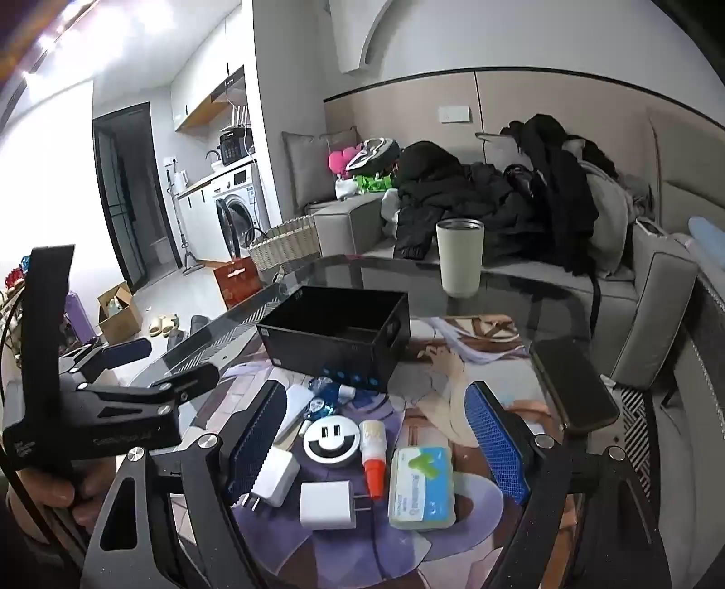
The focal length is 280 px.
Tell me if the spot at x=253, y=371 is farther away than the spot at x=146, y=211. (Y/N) N.
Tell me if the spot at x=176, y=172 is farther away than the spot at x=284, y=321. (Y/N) Y.
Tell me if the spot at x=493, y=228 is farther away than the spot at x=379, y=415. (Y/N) Y.
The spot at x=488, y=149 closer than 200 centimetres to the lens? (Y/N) Y.
